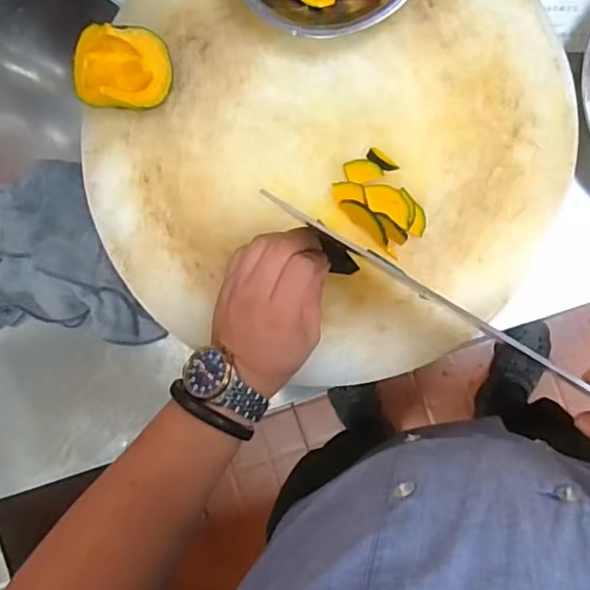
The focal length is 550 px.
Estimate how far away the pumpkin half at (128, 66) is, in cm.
45.2
